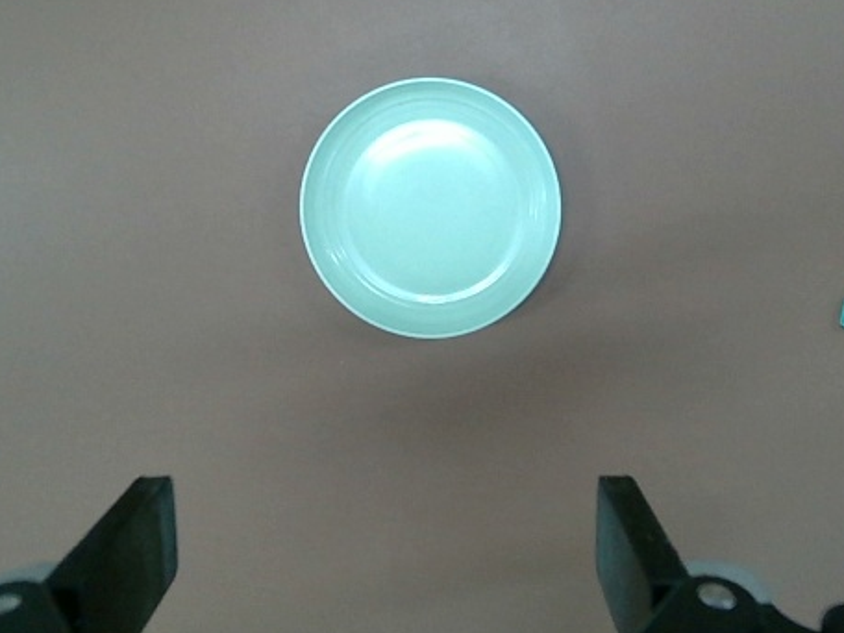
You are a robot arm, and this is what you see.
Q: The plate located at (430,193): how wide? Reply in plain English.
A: roughly 19.7 cm
